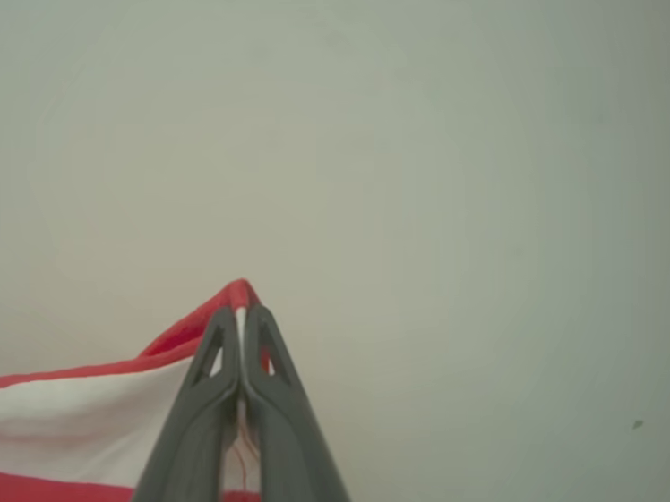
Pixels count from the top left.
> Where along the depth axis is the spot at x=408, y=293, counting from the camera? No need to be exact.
14 inches
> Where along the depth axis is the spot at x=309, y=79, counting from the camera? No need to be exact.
13 inches
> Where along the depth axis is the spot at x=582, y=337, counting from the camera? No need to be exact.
13 inches
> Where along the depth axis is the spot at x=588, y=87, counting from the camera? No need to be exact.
13 inches
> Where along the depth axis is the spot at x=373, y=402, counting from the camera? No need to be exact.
14 inches
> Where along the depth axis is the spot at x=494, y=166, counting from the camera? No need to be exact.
13 inches
